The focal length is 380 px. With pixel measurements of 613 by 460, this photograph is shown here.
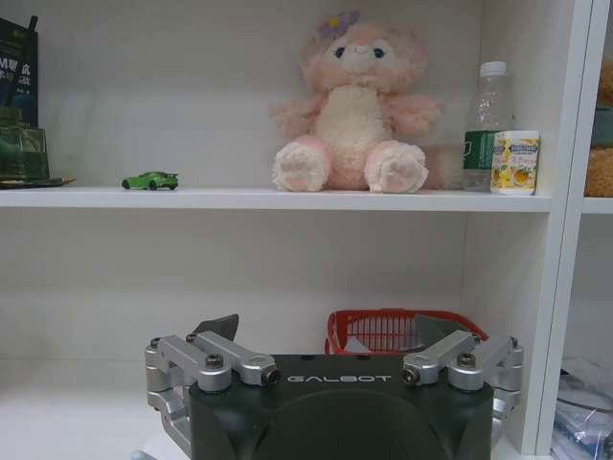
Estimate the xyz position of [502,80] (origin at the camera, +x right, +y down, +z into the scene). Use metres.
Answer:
(0.272, -0.217, 0.521)

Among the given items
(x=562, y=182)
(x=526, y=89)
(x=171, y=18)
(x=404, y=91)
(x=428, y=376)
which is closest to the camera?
(x=428, y=376)

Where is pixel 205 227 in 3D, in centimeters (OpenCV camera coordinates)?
(-18.8, -1.4, 69.2)

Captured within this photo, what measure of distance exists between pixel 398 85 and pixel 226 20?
0.32 m

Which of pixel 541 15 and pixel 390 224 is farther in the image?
pixel 390 224

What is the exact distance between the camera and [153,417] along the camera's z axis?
576mm

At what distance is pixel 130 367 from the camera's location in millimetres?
717

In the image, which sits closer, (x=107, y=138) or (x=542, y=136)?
(x=542, y=136)

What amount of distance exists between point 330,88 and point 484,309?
428mm

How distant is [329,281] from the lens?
707 mm

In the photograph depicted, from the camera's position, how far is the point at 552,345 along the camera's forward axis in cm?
47.4

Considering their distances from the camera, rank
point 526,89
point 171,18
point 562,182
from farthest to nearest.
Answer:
point 171,18 → point 526,89 → point 562,182

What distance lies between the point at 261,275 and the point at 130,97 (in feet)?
1.28

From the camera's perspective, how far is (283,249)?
698 millimetres

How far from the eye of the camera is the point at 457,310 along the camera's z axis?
71.4cm

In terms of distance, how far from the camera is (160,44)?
0.64 metres

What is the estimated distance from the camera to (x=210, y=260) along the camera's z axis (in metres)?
0.70

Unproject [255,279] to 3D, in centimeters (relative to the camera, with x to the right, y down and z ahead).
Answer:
(-9.9, 8.3, 70.8)

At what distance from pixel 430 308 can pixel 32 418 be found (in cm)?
68.5

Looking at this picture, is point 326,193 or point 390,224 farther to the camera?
point 390,224

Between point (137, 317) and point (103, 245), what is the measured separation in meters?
0.15

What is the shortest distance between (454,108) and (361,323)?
1.380 ft

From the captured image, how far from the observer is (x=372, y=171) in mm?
472
